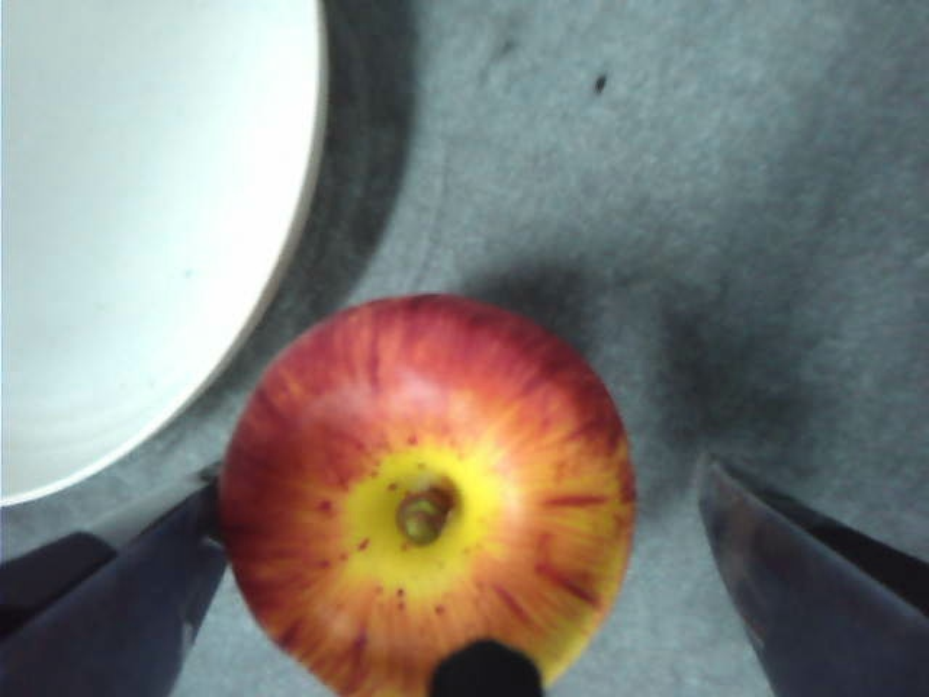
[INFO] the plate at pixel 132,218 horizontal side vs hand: left
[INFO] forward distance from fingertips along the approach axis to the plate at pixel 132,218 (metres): 0.07
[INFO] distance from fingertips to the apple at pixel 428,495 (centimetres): 4
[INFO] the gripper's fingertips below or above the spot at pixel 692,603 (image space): above
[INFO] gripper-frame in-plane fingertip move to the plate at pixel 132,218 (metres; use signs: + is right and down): [-0.09, -0.04]
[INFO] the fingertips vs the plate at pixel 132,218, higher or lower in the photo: lower
